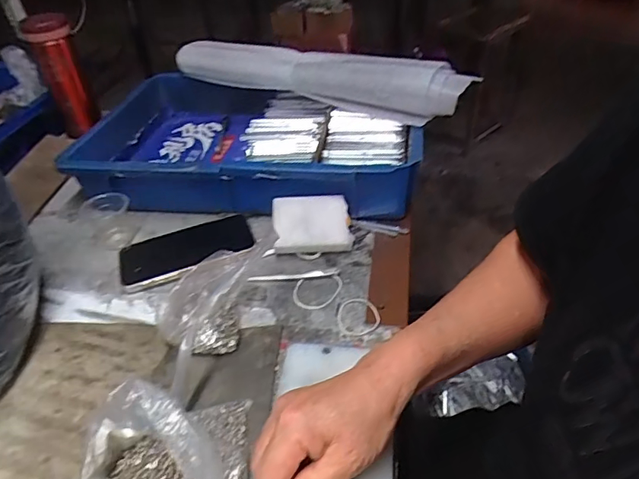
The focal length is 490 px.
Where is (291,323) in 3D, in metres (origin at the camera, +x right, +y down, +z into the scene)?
(-0.026, 0.078, 0.456)

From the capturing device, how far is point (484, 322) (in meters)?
0.353

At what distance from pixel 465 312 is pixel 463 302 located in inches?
0.45

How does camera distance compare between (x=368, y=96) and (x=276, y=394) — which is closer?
(x=276, y=394)

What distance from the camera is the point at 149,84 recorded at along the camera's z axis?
0.712 m

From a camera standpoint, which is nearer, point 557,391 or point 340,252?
point 557,391

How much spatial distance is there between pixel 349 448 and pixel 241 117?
574 millimetres

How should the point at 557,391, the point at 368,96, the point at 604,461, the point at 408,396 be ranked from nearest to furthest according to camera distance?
the point at 604,461 < the point at 557,391 < the point at 408,396 < the point at 368,96

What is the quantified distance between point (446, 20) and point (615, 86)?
0.683 meters

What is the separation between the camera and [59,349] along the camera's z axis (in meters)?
0.449

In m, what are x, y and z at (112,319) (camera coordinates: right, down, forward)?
(-0.200, 0.078, 0.475)

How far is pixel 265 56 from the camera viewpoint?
2.132ft

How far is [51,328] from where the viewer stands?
0.467 m

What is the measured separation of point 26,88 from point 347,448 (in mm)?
711

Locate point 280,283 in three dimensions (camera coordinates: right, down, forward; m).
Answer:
(-0.040, 0.044, 0.498)

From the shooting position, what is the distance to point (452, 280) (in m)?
1.345

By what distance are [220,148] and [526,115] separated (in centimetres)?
138.6

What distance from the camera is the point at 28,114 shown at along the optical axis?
2.269 feet

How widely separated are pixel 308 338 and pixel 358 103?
0.974ft

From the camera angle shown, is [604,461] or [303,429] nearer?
[604,461]

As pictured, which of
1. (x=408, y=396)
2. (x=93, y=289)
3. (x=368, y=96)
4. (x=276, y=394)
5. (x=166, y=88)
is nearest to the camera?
(x=408, y=396)

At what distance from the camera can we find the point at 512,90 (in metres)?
1.711

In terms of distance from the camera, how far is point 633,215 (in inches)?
11.28
